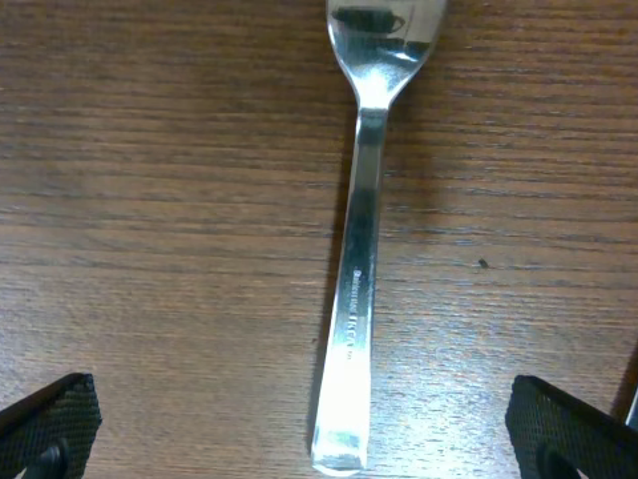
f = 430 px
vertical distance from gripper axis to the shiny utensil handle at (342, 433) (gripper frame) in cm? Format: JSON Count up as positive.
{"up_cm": -4.6}
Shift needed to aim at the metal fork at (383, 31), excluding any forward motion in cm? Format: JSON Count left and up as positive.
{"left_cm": -1.9, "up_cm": 7.3}
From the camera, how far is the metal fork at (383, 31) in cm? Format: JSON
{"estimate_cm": 9.5}
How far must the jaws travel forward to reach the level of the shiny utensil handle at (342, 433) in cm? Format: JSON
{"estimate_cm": 3.0}
